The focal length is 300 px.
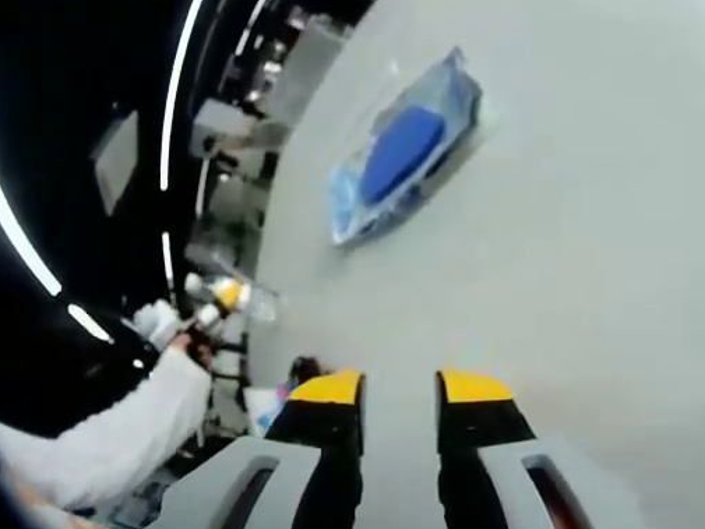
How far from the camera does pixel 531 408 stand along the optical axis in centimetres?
10.4

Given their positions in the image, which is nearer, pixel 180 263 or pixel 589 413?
pixel 589 413

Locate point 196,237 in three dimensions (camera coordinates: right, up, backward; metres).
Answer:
(-2.663, 0.388, -4.497)

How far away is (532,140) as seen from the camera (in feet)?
0.43

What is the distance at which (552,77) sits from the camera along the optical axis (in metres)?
0.12

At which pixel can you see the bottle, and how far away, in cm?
[226, 297], 44.7 cm

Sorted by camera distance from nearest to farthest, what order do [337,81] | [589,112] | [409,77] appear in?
[589,112]
[409,77]
[337,81]

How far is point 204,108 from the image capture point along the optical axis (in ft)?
12.07

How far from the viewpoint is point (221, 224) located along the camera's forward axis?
177.58 inches

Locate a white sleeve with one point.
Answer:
(119,443)

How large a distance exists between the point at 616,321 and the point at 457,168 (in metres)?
0.14

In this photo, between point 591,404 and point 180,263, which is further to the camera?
point 180,263

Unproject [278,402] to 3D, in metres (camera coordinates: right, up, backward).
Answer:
(-0.103, -0.184, -0.356)

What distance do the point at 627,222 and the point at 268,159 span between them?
11.676ft

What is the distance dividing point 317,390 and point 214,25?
203.73 inches

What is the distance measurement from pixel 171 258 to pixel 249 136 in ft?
9.08

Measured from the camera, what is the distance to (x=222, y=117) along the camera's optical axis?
378.5 centimetres

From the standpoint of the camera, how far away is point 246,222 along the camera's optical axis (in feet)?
15.02

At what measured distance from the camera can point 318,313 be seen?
13.92 inches
